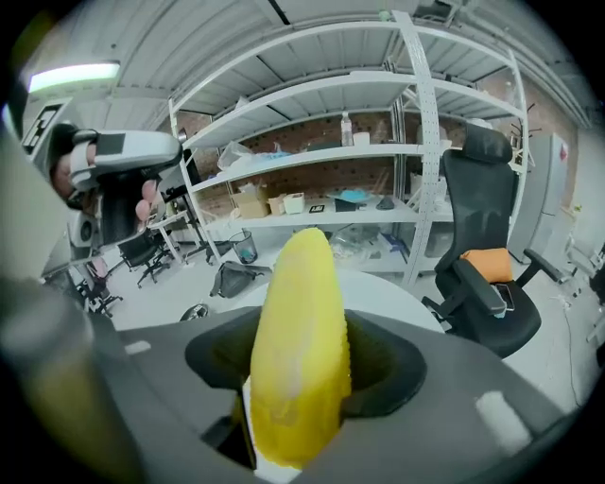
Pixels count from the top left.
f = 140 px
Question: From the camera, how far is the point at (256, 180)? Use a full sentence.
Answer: Looking through the camera, the point at (256, 180) is about 159.9 cm away.

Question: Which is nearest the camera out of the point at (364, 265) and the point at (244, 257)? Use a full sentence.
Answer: Measured from the camera, the closer of the point at (364, 265) and the point at (244, 257) is the point at (364, 265).

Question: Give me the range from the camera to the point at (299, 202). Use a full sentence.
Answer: Along the camera's viewing axis, the point at (299, 202) is 102.9 cm out.

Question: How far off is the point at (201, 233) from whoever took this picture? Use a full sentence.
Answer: In camera coordinates, the point at (201, 233) has a depth of 217.5 cm.

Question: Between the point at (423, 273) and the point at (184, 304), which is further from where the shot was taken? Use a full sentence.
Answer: Seen from the camera, of the point at (184, 304) and the point at (423, 273) the further one is the point at (184, 304).

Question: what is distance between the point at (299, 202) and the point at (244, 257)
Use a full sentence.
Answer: Between the point at (299, 202) and the point at (244, 257), the distance is 76.1 cm.

